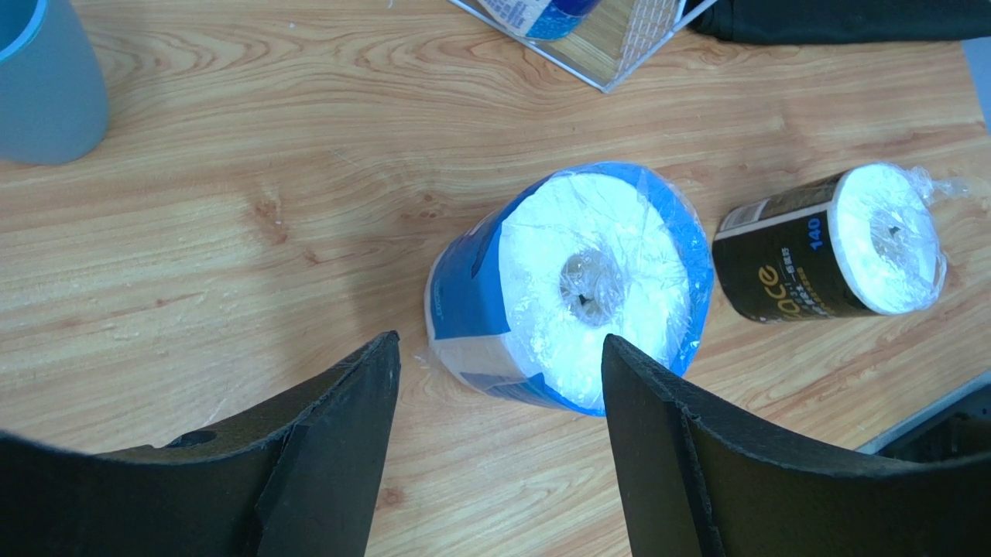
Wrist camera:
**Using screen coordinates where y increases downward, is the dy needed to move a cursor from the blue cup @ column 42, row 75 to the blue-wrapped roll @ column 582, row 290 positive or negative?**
positive

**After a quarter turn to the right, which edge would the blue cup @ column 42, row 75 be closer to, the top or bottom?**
top

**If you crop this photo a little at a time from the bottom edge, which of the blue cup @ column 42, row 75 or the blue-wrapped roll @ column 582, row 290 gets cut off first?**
the blue-wrapped roll

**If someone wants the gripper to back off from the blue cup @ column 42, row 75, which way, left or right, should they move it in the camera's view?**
right

